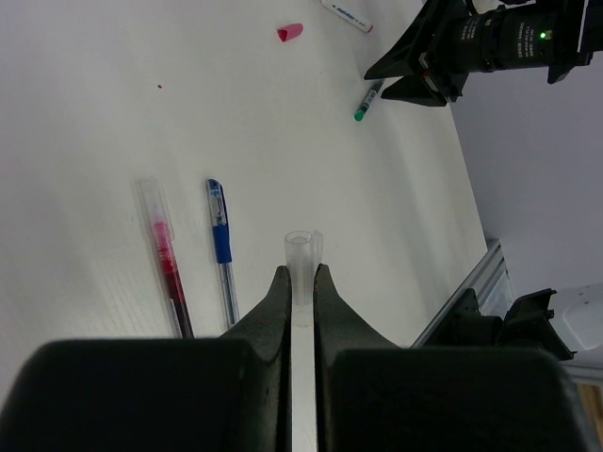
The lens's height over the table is 25.0 cm.
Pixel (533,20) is 19.3 cm above the table.
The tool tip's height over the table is 14.3 cm.
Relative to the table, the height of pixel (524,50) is 18.1 cm.
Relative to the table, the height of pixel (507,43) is 16.9 cm.
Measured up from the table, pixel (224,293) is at 0.0 cm.
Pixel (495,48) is 15.8 cm above the table.
